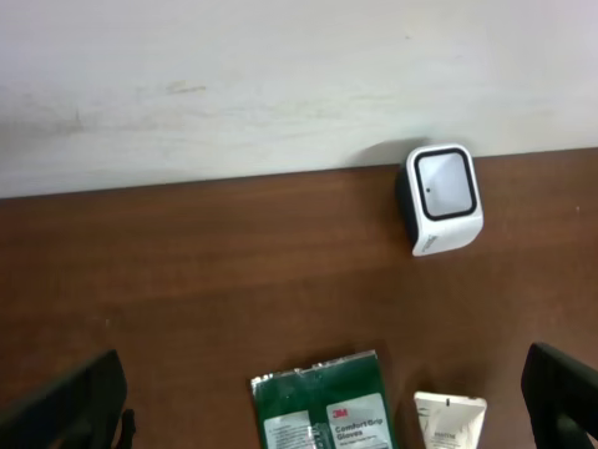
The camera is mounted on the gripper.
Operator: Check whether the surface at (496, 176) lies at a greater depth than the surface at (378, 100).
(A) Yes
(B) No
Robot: (A)
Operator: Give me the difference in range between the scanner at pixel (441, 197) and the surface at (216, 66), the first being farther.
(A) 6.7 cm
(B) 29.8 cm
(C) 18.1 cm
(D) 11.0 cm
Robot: (D)
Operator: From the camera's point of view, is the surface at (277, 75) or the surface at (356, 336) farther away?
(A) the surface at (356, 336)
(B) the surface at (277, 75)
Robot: (A)
